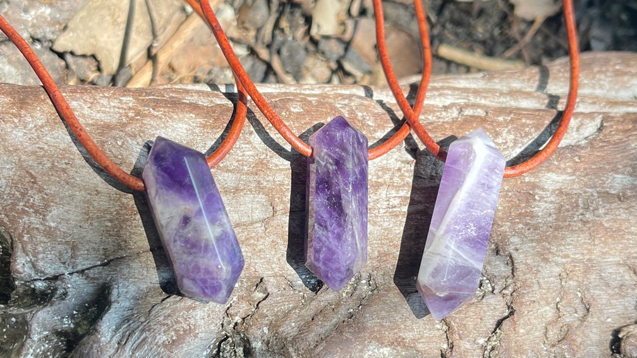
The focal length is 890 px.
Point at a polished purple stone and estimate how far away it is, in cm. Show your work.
Pixel: (461, 222)
Opposite edges: (438, 317), (482, 129)
Size in the image = √((482 - 438)² + (317 - 129)²) = 193 px
Actual size ≈ 3.2 cm
Depth = focal length · actual size / size in the image = 890 · 3.2 / 193 = 14.8 cm
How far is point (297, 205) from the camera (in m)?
0.154
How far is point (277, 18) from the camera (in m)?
0.208
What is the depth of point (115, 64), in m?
0.192
